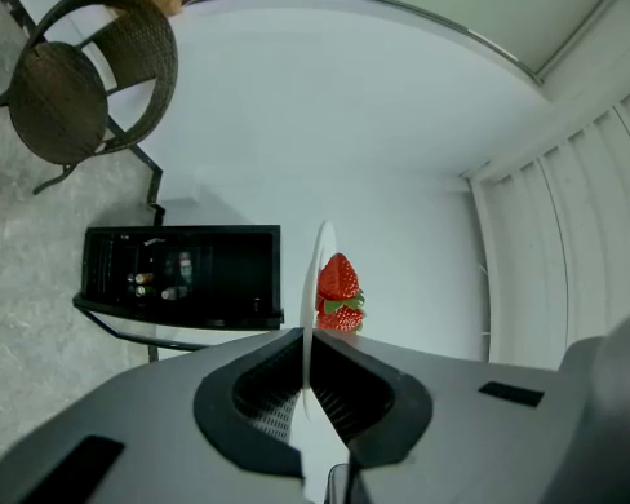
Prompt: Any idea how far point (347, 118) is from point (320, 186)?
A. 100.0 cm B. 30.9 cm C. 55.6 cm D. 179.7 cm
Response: C

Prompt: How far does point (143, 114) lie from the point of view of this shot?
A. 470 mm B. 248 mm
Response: A

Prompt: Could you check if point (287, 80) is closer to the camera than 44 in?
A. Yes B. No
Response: A

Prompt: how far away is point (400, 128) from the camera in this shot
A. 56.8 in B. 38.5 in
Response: B

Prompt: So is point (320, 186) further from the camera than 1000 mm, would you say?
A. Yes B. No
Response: A

